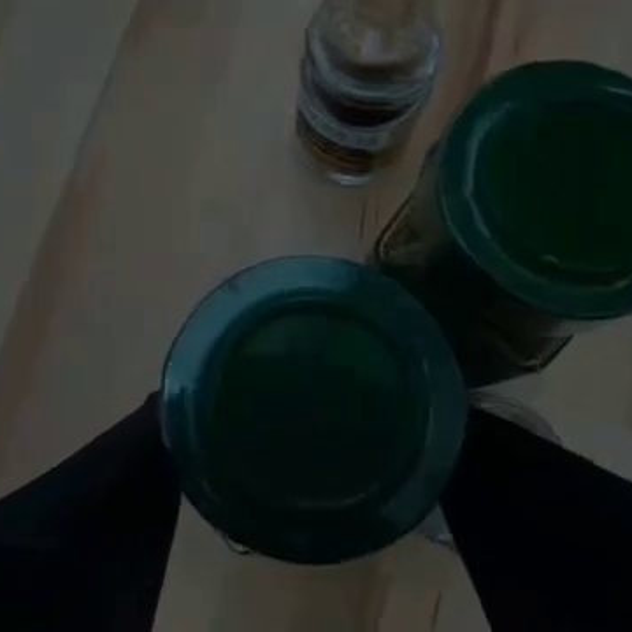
the small jar left/right from fingers:
20 mm to the right
depth to the small jar:
156 mm
